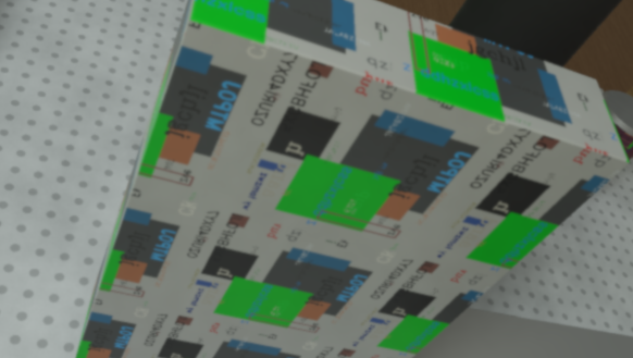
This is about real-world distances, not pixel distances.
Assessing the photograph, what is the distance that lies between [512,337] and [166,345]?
30.7 cm

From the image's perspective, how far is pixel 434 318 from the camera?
0.401 m

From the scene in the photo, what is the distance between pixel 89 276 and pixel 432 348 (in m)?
0.266

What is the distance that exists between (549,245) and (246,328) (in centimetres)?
40.3

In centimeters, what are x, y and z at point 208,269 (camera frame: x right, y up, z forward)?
(-5.7, -4.7, 36.4)

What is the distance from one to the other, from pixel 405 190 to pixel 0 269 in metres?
0.299

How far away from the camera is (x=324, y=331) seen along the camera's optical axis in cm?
41.4

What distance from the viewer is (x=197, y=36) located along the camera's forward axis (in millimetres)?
248

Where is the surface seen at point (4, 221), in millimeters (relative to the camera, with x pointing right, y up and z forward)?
(-219, -30, 488)

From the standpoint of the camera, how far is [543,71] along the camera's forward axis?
31.7 centimetres

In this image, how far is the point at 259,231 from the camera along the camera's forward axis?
0.338m

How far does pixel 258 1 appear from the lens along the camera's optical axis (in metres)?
0.264

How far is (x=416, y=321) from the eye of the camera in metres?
0.404

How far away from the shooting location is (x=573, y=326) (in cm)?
62.6
